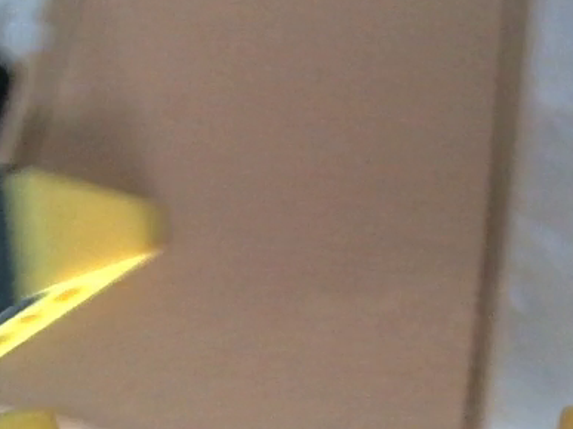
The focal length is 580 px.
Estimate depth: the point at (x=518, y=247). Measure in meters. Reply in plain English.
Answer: From where the picture was taken, the point at (x=518, y=247) is about 0.240 meters away.
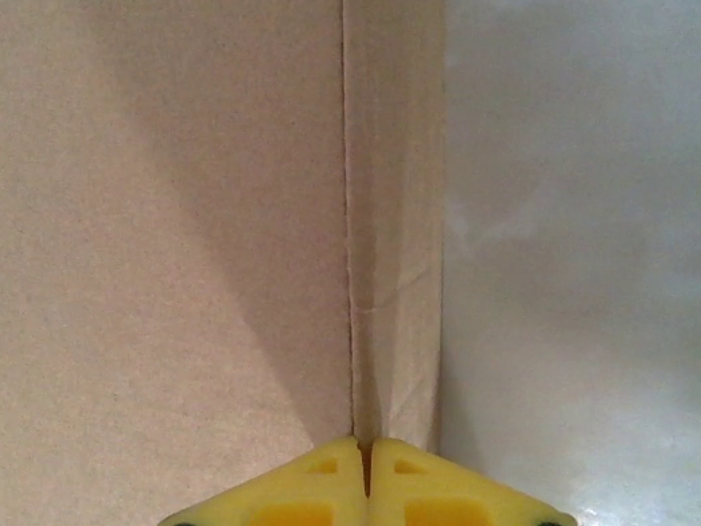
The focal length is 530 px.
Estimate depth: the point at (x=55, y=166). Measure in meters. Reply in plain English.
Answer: From where the picture was taken, the point at (x=55, y=166) is about 0.121 meters away.
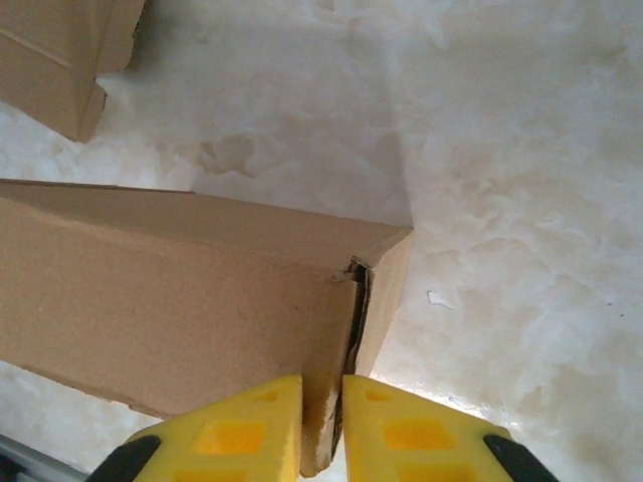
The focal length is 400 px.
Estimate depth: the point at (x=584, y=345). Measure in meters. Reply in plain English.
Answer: From where the picture was taken, the point at (x=584, y=345) is about 0.212 meters away.
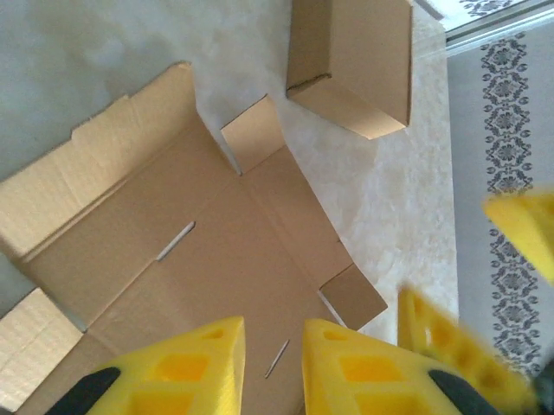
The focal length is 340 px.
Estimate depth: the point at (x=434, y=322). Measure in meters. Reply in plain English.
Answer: From where the picture was taken, the point at (x=434, y=322) is about 0.149 meters away.
